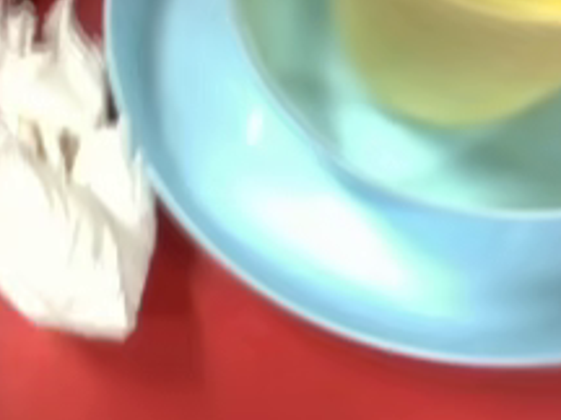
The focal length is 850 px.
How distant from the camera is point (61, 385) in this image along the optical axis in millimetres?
220

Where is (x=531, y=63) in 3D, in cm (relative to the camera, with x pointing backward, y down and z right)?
(-16.9, -2.6, 4.3)

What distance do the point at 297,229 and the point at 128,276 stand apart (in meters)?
0.050

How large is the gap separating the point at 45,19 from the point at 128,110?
0.169 ft

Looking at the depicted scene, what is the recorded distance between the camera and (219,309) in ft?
0.747

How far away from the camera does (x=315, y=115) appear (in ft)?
0.713

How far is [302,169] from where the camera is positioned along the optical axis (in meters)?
0.233

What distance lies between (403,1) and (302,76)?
0.056 meters

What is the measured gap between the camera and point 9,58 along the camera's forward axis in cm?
21.2

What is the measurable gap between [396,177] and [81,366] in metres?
0.095

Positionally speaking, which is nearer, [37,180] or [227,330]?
[37,180]

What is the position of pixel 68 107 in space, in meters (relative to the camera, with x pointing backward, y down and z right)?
(-0.209, -0.026, -0.053)

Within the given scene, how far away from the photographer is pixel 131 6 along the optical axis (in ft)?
0.765

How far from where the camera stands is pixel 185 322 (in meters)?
0.226

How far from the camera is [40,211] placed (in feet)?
0.636

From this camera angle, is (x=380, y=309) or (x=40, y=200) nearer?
(x=40, y=200)

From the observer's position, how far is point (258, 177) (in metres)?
0.232

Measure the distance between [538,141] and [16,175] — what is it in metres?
0.123

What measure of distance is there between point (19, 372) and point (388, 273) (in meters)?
0.100

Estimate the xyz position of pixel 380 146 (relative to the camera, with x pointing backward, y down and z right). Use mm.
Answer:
(-225, -16, 23)

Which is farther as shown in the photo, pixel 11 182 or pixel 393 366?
pixel 393 366
